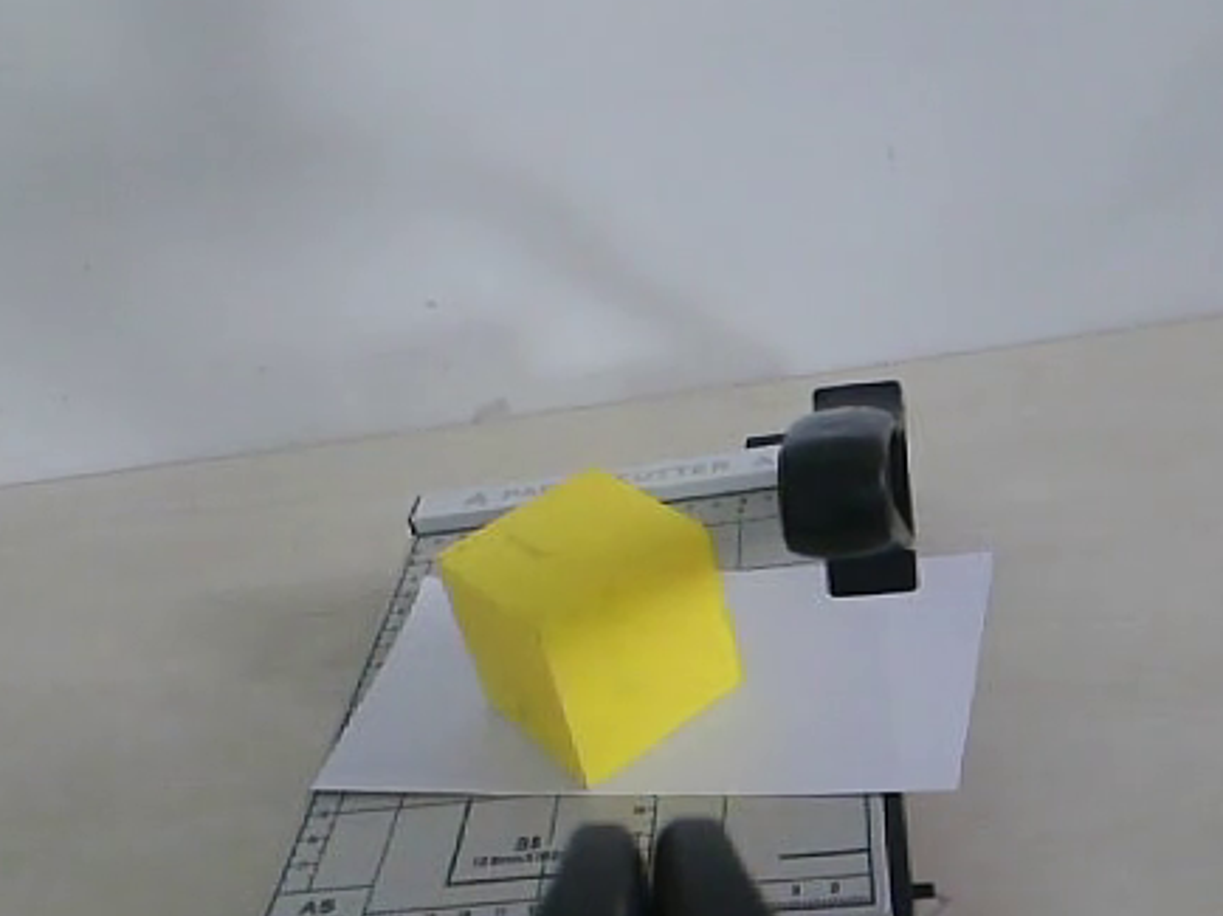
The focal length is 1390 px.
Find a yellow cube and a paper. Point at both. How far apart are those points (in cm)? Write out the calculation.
Yellow cube: at (584, 596), depth ≈ 38.9 cm
Paper: at (855, 694), depth ≈ 42.1 cm
Difference across the image ≈ 8.6 cm
Depth difference = 42.1 − 38.9 = 3.2 cm
Distance = √(difference across the image² + depth difference²) = √(8.6² + 3.2²) = 9.2 cm
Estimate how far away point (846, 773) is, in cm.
39.4
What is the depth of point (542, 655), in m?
0.385
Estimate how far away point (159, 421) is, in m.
0.738
